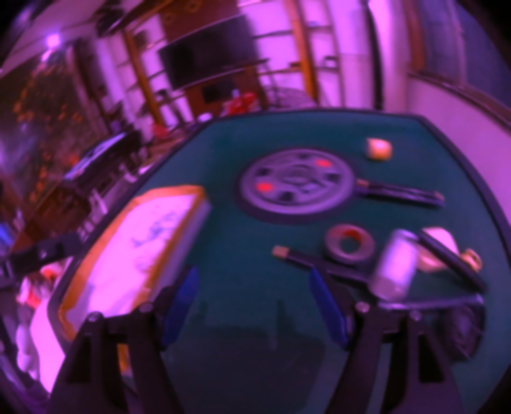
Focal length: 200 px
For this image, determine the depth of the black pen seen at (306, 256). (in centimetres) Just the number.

20.9

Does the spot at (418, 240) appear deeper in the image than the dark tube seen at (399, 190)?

No

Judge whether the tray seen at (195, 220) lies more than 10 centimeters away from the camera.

Yes

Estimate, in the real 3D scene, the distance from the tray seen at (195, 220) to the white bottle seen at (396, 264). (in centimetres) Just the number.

26.4

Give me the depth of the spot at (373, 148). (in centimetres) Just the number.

30.5

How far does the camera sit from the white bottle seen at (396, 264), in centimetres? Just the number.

14.2

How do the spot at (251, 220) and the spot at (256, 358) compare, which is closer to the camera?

spot at (256, 358)

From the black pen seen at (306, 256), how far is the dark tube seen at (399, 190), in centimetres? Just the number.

18.3

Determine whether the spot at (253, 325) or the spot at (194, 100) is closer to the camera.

spot at (253, 325)

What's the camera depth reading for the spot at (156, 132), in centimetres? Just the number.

230.7

